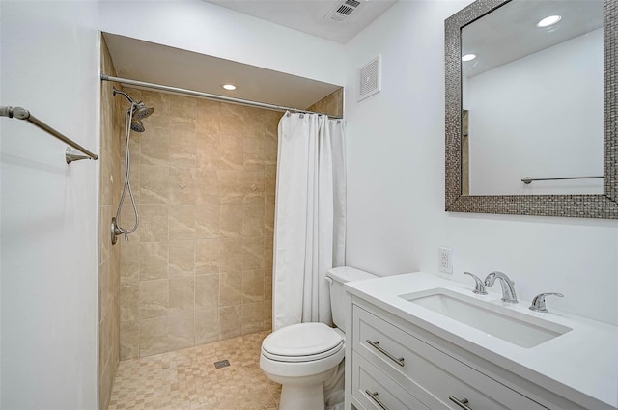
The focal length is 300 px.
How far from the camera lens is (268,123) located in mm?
2877

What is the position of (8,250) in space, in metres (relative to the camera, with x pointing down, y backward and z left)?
(0.10, -0.62, 0.63)

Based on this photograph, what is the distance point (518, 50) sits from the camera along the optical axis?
4.02ft

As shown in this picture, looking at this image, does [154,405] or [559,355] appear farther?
[154,405]

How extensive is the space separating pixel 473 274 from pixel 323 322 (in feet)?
3.91

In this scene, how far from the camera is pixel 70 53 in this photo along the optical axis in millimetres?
1065

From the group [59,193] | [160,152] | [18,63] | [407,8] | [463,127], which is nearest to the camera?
[18,63]

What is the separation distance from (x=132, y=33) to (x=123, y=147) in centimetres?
98

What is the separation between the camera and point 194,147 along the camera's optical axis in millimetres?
2559

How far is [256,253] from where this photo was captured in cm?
283

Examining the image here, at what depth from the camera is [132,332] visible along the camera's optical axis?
237cm

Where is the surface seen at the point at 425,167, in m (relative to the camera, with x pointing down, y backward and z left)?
(-0.20, -1.60, -0.63)

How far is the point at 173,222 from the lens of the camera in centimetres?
249

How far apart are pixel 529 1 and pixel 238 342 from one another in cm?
294

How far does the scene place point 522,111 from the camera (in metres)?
1.20

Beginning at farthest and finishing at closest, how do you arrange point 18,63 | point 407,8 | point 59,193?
point 407,8, point 59,193, point 18,63

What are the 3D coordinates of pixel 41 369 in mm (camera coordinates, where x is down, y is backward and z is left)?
(432, -774, 701)

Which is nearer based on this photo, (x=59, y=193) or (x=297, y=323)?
(x=59, y=193)

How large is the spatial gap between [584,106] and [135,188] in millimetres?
2707

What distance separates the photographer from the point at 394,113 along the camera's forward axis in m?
1.81

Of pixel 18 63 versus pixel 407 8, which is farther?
pixel 407 8

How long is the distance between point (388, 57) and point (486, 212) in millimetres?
1151

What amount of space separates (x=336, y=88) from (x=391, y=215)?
1143mm
